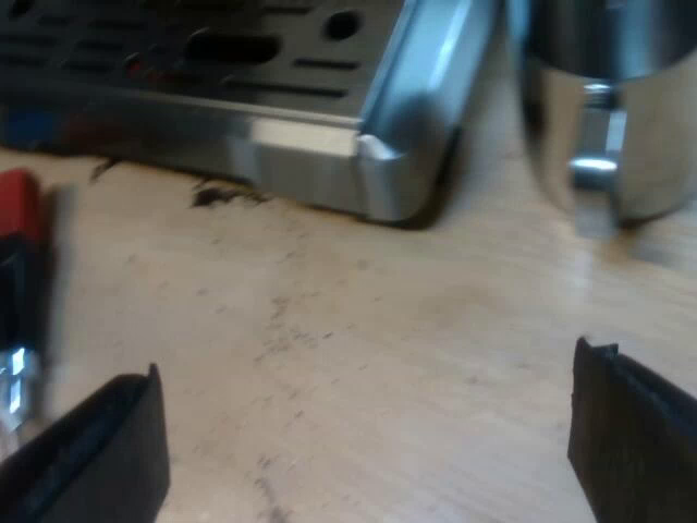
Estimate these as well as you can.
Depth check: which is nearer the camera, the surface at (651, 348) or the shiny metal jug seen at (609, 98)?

the shiny metal jug seen at (609, 98)

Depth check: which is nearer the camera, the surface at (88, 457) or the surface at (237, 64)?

the surface at (88, 457)

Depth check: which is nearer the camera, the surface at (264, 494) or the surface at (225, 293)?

the surface at (264, 494)

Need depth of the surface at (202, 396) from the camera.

0.313 metres

